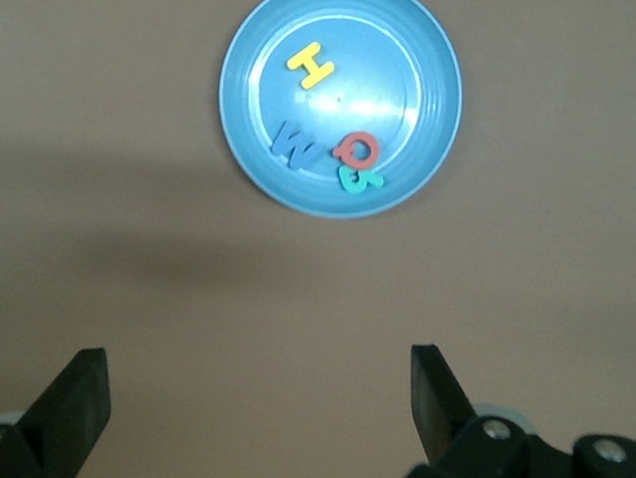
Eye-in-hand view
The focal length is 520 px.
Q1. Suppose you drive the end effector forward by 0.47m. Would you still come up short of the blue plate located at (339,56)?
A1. No.

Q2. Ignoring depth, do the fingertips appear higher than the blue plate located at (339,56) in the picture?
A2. No.

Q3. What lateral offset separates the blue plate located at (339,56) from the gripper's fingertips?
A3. 0.052m right.

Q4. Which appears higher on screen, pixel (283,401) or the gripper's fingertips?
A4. The gripper's fingertips.

